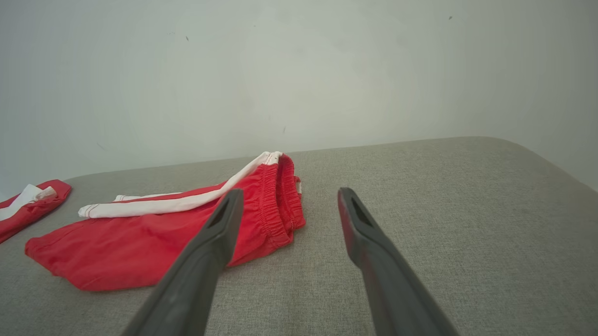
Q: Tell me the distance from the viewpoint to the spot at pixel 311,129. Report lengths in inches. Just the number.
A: 23.4
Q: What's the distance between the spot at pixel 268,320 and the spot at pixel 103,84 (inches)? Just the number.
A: 28.2
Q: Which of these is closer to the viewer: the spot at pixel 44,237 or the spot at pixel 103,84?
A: spot at pixel 44,237
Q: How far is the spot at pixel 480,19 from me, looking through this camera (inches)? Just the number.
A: 18.1
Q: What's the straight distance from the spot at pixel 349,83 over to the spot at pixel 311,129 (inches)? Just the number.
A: 5.2
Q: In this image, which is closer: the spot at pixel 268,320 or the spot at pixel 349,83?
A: spot at pixel 268,320
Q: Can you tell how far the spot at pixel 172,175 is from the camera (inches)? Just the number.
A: 17.2
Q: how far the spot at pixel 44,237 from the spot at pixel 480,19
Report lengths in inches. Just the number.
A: 30.6
